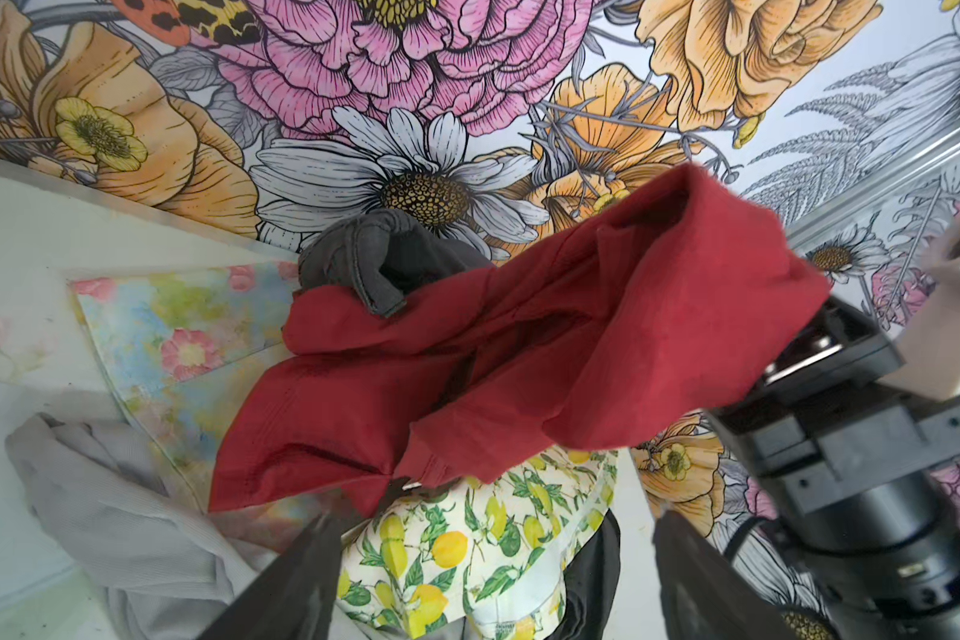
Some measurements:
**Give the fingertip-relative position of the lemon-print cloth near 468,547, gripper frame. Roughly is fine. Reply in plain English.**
It's 2 cm to the left, 17 cm down and 11 cm forward.

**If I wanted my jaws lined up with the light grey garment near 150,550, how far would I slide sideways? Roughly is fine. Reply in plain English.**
Maybe 21 cm to the left.

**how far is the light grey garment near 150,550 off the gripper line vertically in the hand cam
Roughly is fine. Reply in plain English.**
Should be 14 cm down.

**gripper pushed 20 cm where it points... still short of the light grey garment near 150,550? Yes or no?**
no

